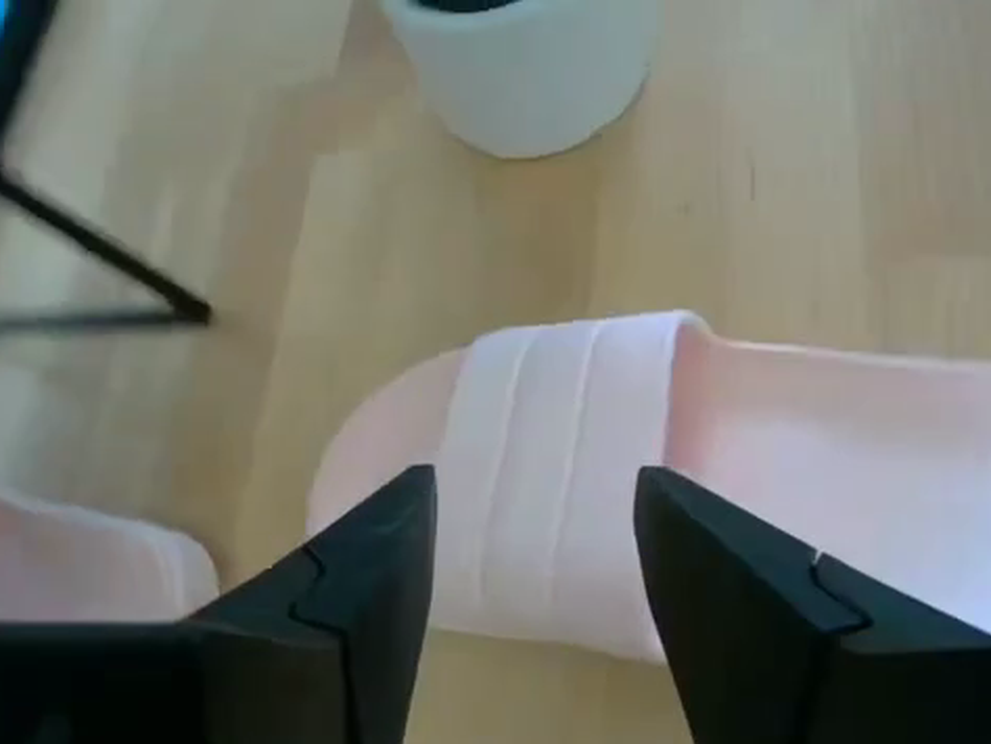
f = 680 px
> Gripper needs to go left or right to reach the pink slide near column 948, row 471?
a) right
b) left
a) right
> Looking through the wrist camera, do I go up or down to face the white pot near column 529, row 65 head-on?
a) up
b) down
a) up
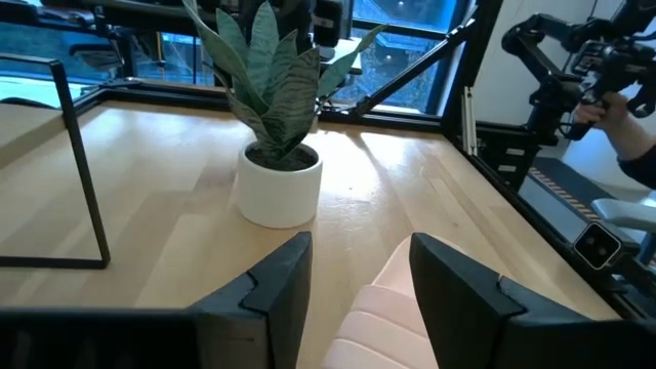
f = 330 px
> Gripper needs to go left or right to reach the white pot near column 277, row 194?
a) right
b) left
b) left
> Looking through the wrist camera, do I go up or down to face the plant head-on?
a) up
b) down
a) up
